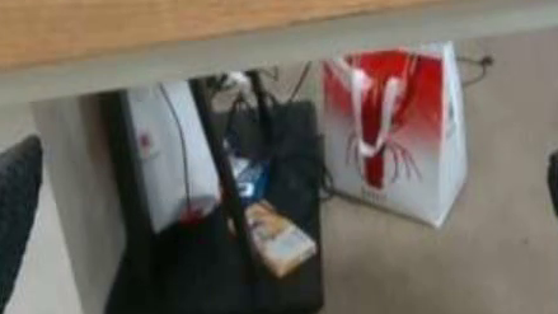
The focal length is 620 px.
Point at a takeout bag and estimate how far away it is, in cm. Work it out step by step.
Position in the image: (393, 102)
Opposite edges: (324, 143), (464, 133)
Size in the image = √((464 - 324)² + (143 - 133)²) = 140 px
Actual size ≈ 29.6 cm
Depth = focal length · actual size / size in the image = 620 · 29.6 / 140 = 131.1 cm
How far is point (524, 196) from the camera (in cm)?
129.1
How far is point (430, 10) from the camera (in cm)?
19.7
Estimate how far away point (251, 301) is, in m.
1.111
